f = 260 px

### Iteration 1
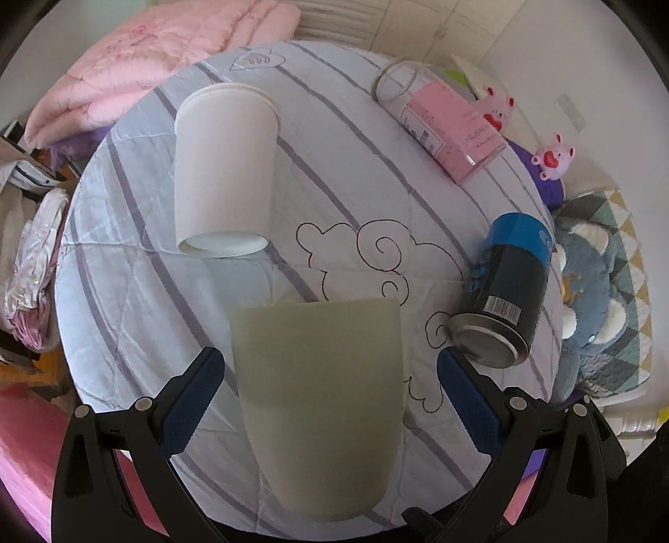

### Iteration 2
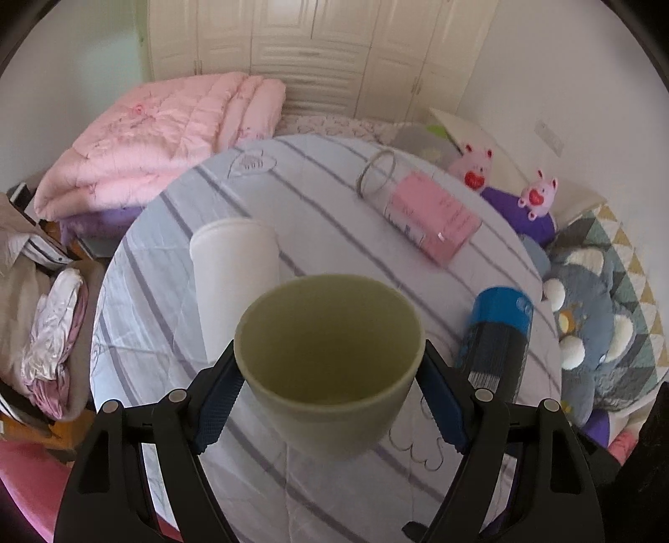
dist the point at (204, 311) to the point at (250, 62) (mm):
1870
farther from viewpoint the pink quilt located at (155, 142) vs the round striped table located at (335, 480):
pink quilt
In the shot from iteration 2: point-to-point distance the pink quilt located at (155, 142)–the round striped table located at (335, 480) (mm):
878
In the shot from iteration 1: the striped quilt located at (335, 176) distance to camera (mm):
187
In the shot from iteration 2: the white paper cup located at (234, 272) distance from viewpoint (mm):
159
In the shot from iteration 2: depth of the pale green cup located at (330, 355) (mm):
145
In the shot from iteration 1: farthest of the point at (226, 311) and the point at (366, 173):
point at (366, 173)
